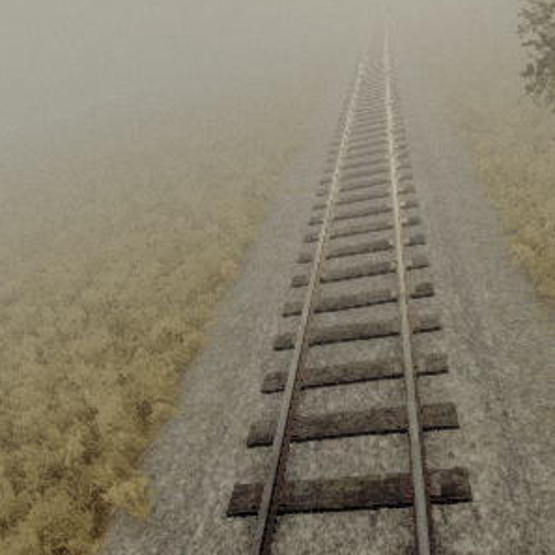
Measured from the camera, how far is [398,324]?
8.83 meters

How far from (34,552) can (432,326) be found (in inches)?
233

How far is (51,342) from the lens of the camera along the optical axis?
41.8 feet

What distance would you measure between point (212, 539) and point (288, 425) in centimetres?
173

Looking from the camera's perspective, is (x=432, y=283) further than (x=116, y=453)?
Yes

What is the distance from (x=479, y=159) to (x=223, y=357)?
35.4ft

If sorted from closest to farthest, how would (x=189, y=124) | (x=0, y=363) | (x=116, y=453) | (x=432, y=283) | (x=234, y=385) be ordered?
(x=116, y=453) → (x=234, y=385) → (x=432, y=283) → (x=0, y=363) → (x=189, y=124)

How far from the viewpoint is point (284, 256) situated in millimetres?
12682

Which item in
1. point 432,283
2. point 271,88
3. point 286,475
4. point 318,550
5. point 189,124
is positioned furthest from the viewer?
point 271,88

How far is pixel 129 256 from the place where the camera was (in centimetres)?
1581

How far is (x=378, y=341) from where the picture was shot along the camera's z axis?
8665 mm

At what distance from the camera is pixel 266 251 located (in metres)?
13.5

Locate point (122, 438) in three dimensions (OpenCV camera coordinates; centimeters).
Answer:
(-219, 228, 834)

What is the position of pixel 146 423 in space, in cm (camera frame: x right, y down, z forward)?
(-203, 228, 920)

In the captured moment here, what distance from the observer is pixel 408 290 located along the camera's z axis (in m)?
9.71

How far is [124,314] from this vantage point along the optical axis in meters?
12.3

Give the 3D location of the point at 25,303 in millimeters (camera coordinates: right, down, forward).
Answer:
(-6055, 657, 14364)

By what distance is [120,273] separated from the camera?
46.6 feet

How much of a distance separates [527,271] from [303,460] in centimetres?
560

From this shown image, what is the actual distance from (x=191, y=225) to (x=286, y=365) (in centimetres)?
1007

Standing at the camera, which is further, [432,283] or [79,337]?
[79,337]

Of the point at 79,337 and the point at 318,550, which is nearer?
the point at 318,550
